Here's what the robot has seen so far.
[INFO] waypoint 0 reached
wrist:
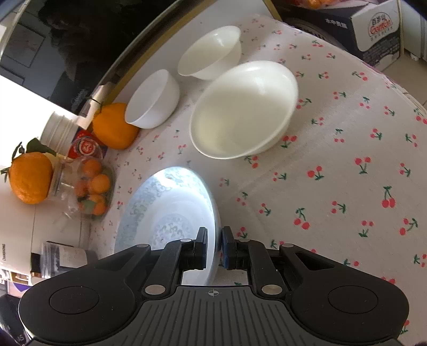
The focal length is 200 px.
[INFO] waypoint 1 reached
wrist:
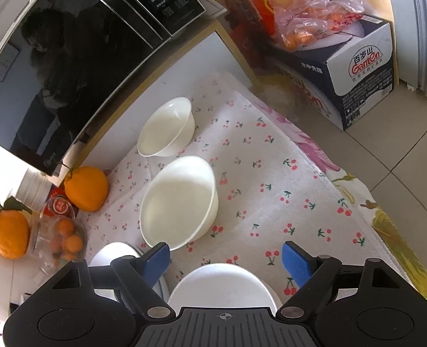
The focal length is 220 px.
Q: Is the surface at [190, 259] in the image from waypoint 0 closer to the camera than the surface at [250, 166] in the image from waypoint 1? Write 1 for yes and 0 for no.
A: 1
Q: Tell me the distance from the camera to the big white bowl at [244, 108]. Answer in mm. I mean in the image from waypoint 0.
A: 210
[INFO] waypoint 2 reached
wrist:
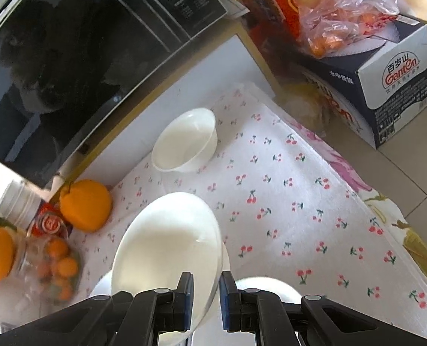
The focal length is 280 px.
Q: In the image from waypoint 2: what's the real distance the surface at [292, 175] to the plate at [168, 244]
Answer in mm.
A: 174
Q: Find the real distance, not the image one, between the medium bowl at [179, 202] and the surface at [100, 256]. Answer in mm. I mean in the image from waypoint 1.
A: 144
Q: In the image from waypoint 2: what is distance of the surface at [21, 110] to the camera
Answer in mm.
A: 353
